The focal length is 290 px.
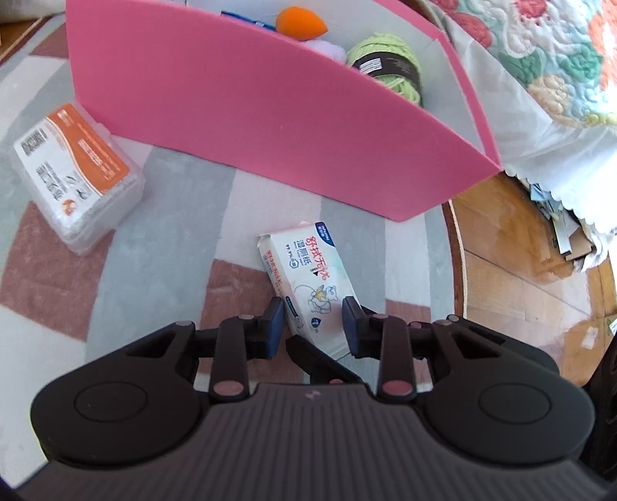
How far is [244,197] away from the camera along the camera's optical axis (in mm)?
192

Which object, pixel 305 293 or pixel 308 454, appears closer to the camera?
pixel 308 454

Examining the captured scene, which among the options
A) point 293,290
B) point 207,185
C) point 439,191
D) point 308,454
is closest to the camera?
point 308,454

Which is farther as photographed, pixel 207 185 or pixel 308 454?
pixel 207 185

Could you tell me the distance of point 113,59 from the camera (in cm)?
10.2

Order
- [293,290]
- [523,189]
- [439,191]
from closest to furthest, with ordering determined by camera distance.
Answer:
[293,290] → [439,191] → [523,189]

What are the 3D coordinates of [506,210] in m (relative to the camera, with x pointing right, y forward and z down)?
(0.350, 0.429, -0.049)

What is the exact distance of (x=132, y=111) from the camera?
0.141m

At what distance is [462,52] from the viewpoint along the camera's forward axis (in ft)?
0.836

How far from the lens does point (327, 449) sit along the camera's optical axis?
0.041m

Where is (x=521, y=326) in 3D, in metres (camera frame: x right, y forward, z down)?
(0.318, 0.333, 0.134)

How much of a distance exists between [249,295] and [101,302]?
90mm

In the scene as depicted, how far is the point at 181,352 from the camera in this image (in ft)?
0.240

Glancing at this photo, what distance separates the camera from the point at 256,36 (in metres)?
0.100

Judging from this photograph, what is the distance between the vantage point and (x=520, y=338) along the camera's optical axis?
32.0cm

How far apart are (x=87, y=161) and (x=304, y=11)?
0.803ft

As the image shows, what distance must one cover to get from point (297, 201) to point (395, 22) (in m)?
0.235

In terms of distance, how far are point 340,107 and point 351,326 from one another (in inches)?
4.27

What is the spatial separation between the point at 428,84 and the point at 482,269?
231 mm

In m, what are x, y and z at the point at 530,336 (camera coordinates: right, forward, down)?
(0.353, 0.342, 0.160)

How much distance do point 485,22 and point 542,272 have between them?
0.483 m

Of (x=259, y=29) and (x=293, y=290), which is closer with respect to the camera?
(x=259, y=29)

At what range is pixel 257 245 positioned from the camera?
17.8 cm
